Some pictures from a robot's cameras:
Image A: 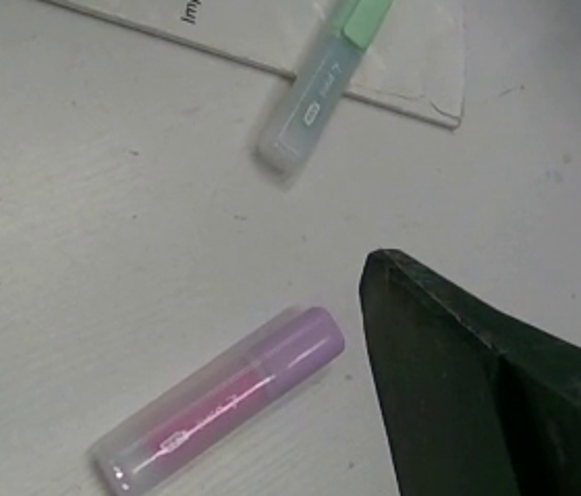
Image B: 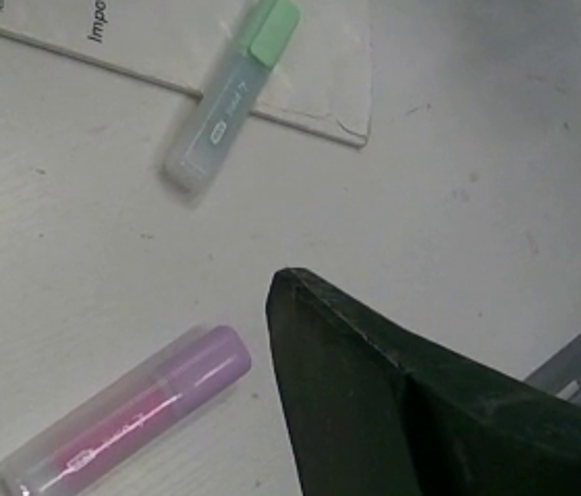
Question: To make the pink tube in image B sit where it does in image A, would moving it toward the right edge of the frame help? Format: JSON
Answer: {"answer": "yes"}

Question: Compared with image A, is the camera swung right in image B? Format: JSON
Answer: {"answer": "yes"}

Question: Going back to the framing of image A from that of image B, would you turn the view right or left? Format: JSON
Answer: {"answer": "left"}

